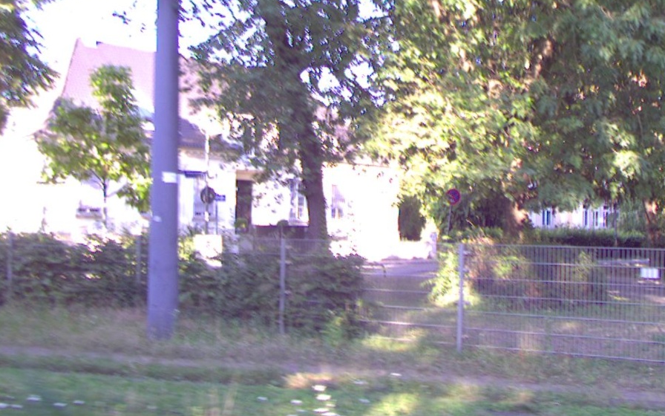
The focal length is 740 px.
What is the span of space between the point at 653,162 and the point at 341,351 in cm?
723

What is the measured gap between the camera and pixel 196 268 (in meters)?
11.3

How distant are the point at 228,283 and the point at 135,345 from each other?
6.42 feet

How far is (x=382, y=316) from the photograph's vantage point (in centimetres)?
1117

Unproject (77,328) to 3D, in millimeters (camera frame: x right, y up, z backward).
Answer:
(-3271, -1508, -9650)

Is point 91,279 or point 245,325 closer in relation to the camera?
point 245,325

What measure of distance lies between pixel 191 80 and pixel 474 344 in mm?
5062

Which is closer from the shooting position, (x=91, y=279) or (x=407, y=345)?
(x=407, y=345)

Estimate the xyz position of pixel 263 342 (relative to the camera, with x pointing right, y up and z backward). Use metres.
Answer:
(-0.81, -1.56, -8.86)

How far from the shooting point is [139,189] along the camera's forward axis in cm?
2215

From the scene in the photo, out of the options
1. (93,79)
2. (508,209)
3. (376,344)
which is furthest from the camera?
(93,79)

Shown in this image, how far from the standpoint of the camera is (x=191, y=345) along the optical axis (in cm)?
879

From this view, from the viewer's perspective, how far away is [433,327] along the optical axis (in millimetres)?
10324

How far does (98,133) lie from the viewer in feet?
73.3

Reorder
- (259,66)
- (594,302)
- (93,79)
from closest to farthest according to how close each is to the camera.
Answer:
(259,66)
(594,302)
(93,79)

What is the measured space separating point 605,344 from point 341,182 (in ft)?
107

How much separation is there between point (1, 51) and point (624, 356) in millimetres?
15418

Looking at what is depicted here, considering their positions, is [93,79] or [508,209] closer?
[508,209]

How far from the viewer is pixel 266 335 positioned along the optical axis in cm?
958

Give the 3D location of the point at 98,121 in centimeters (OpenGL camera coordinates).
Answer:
(-714, 253, -2307)

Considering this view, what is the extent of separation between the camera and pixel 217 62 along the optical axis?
31.1 feet

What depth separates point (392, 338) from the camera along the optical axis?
9.46m

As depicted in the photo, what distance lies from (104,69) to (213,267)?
45.6ft
